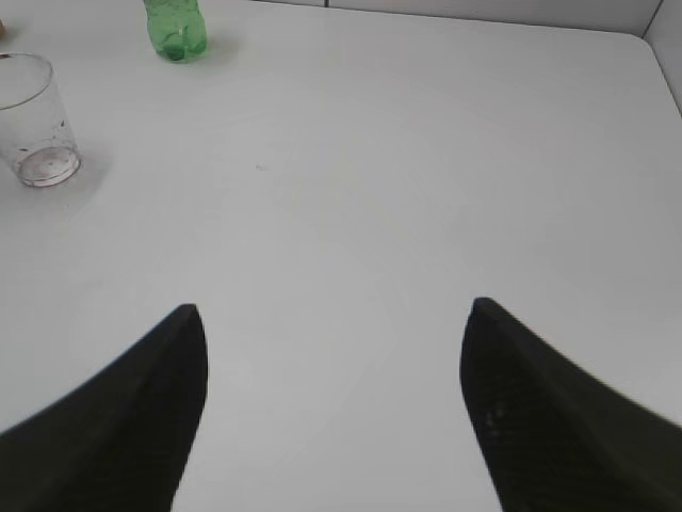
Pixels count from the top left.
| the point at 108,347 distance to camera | 13.8 in. |
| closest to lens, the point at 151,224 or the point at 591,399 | The point at 591,399. |
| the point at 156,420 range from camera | 3.5 in. |
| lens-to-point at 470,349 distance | 4.6 in. |
